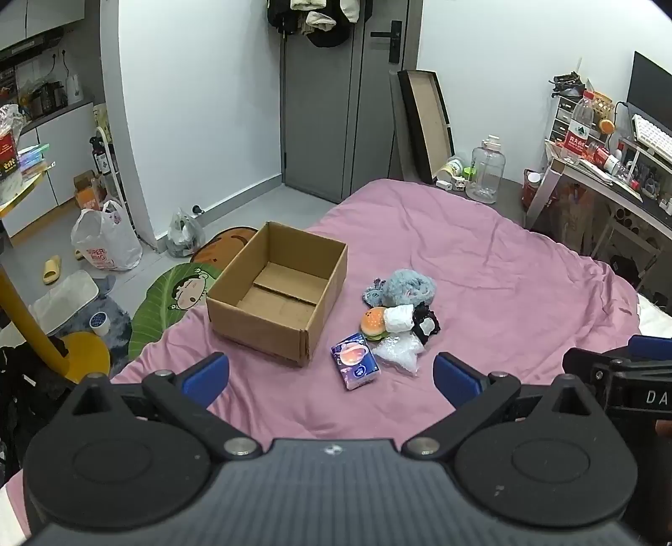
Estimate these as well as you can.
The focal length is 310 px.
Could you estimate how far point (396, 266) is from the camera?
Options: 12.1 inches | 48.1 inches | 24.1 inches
24.1 inches

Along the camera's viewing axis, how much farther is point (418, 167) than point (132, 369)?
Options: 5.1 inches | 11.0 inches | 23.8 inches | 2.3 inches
23.8 inches

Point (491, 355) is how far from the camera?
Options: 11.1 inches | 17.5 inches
17.5 inches

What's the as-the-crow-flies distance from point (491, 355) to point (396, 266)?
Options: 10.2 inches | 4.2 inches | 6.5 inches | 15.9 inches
10.2 inches

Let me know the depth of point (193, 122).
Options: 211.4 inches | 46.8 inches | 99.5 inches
46.8 inches

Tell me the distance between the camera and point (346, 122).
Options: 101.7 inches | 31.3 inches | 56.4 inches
56.4 inches

